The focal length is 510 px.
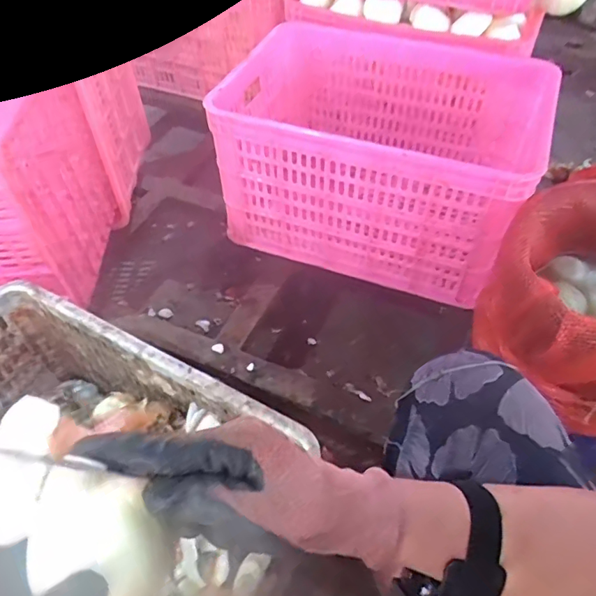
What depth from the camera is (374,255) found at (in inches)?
34.43

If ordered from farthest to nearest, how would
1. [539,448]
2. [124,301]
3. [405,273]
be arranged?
[124,301] → [405,273] → [539,448]

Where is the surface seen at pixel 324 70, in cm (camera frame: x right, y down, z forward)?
(5.1, -44.4, 98.8)

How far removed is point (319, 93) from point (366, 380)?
0.579 m

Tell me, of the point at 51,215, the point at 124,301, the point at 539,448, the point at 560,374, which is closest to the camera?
the point at 539,448

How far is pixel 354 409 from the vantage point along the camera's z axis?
0.788 metres

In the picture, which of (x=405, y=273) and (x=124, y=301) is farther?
(x=124, y=301)

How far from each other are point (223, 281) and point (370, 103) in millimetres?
471

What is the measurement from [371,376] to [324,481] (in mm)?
682

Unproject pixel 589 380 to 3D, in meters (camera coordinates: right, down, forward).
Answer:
(0.331, 0.093, 0.574)

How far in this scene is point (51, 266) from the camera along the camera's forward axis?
2.498 ft

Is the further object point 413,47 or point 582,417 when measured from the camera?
point 413,47

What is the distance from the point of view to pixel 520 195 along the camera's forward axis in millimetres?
679

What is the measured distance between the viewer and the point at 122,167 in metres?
0.961

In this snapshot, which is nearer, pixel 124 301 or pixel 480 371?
pixel 480 371

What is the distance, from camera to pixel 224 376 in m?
0.806

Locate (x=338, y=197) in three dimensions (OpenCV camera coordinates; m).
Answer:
(0.065, -0.160, 0.804)

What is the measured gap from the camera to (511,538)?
0.296 m

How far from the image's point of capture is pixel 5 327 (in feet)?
2.411

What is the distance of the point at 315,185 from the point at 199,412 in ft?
1.278

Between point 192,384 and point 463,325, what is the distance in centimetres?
47.4

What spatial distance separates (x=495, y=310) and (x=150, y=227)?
2.687 feet

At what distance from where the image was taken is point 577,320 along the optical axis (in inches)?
21.25
